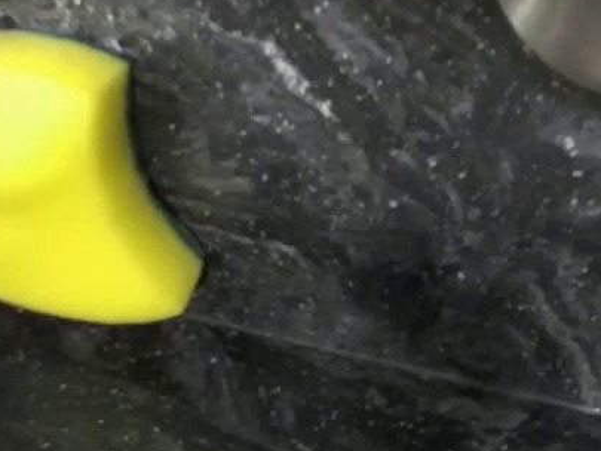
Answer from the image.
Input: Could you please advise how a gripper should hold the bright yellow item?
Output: Grip it gently by its opposite sides, as it looks soft and could be squashed.
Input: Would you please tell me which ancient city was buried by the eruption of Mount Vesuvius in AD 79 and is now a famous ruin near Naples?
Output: Pompeii
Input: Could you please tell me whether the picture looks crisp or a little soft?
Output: A little soft
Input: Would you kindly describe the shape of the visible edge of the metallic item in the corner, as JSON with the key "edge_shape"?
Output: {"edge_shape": "curved"}
Input: How far is the yellow sponge near (43, 181) to point (355, 120)?
Output: 9.4 centimetres
Input: depth check: point (499, 297) beyond point (480, 14)? Reply YES or NO.
Output: YES
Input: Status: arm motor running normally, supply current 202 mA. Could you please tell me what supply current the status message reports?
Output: The reported supply current is 202 mA.
